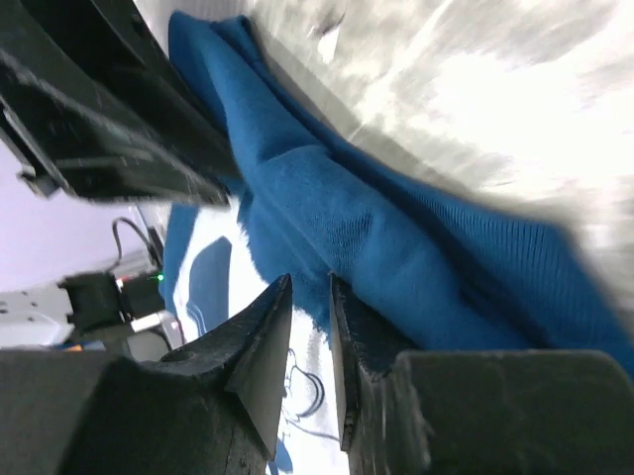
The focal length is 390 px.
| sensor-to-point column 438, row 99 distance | 9.1cm |
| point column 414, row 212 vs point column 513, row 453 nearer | point column 513, row 453 |
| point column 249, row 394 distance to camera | 8.1cm |
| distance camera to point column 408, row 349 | 8.1cm |
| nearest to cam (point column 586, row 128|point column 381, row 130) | point column 586, row 128 |
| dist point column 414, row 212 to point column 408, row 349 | 3.9cm |
